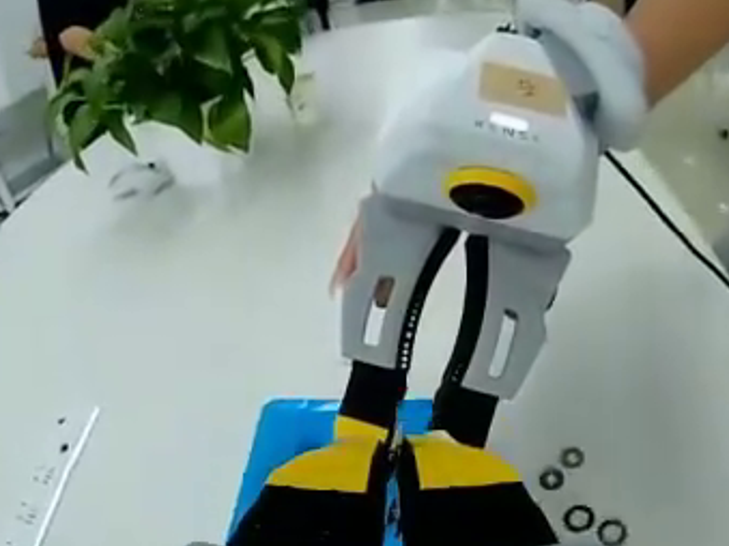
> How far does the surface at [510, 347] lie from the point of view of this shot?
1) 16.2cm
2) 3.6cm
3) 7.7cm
1
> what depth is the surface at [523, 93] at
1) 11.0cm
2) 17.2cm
1
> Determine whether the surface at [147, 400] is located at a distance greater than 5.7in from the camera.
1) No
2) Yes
2
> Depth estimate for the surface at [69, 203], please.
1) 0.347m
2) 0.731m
2
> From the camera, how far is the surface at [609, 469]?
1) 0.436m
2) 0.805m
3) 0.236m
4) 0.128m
3
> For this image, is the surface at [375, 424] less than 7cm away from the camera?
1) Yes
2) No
2
